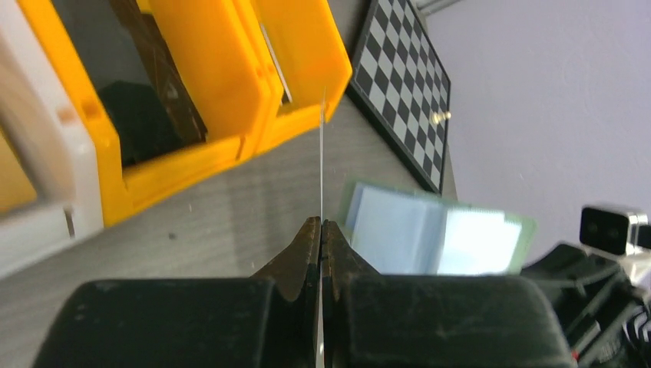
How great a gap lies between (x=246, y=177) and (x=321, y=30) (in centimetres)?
15.8

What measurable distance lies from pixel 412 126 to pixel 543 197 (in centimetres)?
33.7

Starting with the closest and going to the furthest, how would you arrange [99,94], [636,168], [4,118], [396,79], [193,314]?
[193,314] → [4,118] → [99,94] → [396,79] → [636,168]

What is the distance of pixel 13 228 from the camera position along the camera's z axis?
0.148 metres

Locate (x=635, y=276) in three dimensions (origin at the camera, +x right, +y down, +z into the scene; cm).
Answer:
(25.7, 7.6, 27.2)

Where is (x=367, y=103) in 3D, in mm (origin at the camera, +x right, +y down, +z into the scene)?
(57, -111, 453)

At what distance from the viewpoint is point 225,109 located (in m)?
0.254

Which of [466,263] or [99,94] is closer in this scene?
[99,94]

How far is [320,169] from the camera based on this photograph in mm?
391

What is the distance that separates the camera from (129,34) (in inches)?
9.04

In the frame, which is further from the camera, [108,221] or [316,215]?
[316,215]

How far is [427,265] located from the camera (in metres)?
0.253

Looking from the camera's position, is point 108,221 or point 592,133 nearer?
point 108,221

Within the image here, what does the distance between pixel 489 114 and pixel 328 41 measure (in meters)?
0.528

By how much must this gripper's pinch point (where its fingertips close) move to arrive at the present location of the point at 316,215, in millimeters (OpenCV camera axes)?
(-7, 16, 228)

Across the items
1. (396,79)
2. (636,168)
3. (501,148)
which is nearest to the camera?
(396,79)

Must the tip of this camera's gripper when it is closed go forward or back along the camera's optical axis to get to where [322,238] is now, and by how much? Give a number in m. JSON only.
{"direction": "back", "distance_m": 0.032}

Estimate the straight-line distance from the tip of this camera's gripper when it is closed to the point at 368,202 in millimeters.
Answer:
115

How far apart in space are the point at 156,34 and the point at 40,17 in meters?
0.119

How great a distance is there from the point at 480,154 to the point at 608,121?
0.734 feet

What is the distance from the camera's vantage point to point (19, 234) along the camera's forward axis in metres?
0.150

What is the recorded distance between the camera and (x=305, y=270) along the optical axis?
0.086 m

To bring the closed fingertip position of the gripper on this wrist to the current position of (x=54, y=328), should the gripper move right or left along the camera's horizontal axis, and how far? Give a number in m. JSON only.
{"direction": "left", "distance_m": 0.023}

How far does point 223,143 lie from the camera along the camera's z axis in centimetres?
24.1

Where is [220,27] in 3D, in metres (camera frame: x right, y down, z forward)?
(-0.072, -0.108, 0.226)

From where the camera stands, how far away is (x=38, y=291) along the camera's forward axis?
18.6 cm

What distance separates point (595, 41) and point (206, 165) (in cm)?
71.7
